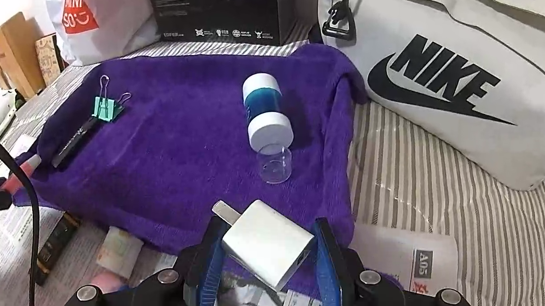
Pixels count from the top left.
Prompt: Versus the purple towel at 152,172, is the white charger plug at 262,240 further right or further left in the image?
Response: right

Prompt: Thinking about the Nike bag at 461,32, would the white charger plug at 262,240 need to go farther away from the camera or closer to the camera to end up in the same spot?
Response: farther

Prompt: In the image, to move the Nike bag at 461,32 to the purple towel at 152,172, is the direction down or up?
Response: down

